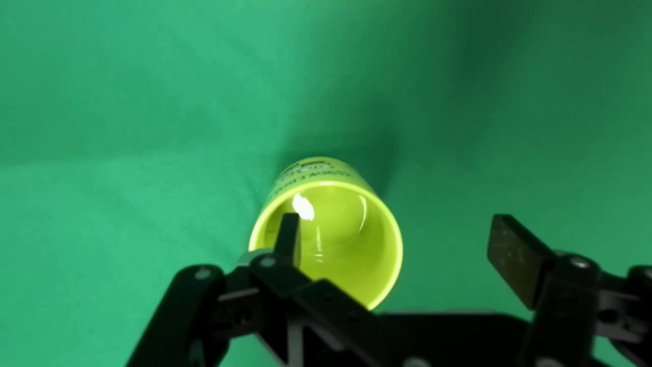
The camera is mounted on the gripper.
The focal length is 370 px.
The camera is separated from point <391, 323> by 83 millimeters.
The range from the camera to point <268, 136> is 281 millimeters.
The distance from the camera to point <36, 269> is 296 millimeters.
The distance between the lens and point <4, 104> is 266 millimeters.
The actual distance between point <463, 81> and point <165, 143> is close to 227 millimeters.
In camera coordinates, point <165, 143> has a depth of 278 millimeters.
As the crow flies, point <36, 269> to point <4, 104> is 128 millimeters.
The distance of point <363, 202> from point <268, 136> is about 87 millimeters.
